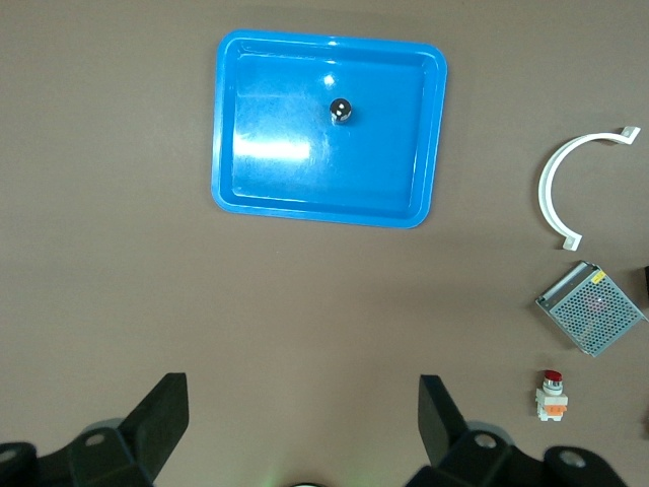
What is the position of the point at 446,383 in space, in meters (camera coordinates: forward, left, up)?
(0.668, -0.203, -0.230)

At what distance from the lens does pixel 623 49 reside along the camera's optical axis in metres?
0.572

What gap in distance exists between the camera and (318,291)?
64.8 cm

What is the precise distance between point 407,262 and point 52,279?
59.7 centimetres

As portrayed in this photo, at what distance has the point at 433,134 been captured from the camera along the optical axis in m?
0.577

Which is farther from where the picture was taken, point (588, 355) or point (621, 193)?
point (588, 355)

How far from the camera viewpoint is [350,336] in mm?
659

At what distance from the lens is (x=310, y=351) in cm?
66.6

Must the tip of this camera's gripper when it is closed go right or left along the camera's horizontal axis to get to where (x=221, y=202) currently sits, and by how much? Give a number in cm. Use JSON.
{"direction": "left", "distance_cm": 15.2}

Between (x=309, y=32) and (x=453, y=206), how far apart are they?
0.342 metres

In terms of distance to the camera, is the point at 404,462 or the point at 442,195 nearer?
the point at 442,195

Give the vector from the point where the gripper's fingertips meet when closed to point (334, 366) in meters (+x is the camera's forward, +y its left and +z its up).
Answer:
(0.505, -0.021, -0.140)

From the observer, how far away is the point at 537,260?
0.628m

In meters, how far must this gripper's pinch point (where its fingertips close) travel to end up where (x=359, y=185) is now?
0.483

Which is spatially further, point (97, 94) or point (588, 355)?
point (588, 355)

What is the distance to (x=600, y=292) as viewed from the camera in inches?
23.44

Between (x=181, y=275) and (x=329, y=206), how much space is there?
0.271 metres

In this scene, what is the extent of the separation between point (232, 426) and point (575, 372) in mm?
598

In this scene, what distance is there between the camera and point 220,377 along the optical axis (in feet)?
2.231

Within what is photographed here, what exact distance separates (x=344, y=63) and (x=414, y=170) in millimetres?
192

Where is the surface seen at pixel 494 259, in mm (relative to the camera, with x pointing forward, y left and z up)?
(630, -268, -18)

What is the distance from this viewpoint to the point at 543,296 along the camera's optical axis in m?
0.636

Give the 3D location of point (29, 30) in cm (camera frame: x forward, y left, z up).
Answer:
(59.6, 45.3, 33.0)

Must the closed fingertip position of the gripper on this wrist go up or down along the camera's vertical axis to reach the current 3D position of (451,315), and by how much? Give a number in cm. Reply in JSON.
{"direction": "down", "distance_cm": 4.9}

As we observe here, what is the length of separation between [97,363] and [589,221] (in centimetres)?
85.5
